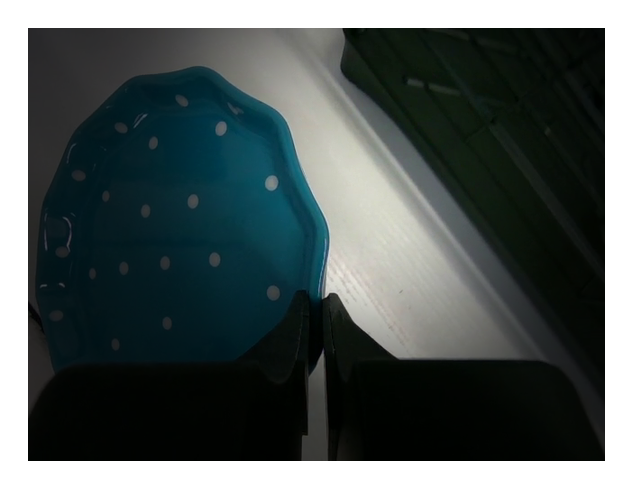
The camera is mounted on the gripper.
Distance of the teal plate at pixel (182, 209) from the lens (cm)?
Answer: ~18.3 centimetres
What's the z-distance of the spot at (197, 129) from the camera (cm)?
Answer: ~17.9 centimetres
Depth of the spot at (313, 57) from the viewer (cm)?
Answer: ~26.3 centimetres
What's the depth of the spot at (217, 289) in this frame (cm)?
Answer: ~17.1 centimetres
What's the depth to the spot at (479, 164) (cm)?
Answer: ~24.3 centimetres
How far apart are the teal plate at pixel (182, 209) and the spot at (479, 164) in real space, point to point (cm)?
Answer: ~19.5 centimetres
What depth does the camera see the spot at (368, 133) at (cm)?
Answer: ~26.2 centimetres
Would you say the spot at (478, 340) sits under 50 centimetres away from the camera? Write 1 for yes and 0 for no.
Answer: 1
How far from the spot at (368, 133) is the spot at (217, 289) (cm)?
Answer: ~16.3 centimetres
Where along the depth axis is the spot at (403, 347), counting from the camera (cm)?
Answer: ~25.1 centimetres
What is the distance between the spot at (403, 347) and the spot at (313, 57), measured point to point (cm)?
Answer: ~22.3 centimetres
